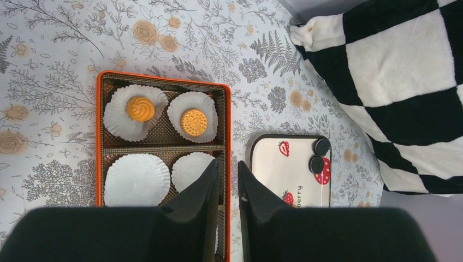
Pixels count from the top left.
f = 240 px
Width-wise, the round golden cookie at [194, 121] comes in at 48 mm.
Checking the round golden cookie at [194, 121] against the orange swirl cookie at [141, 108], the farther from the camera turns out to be the round golden cookie.
